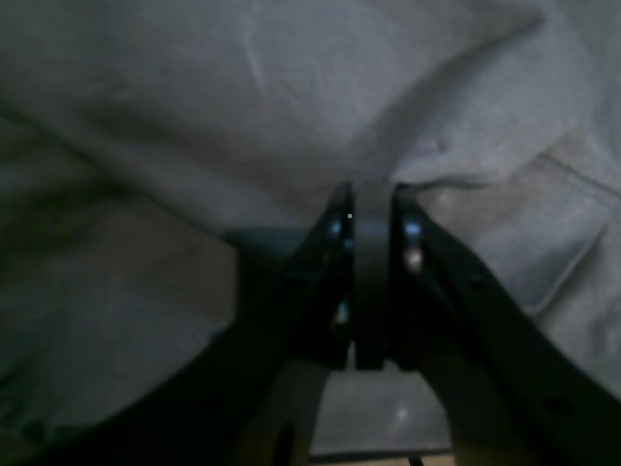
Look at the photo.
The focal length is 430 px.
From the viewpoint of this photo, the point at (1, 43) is 124 mm away.
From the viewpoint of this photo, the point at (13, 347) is 148 mm away.
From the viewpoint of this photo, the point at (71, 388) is 150 mm away.
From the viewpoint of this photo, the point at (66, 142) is 131 mm away.
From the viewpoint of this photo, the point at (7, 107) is 130 mm away.
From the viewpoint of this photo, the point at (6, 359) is 148 mm away.
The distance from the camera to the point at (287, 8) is 121 mm.
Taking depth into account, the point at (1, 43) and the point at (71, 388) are 101 mm apart.
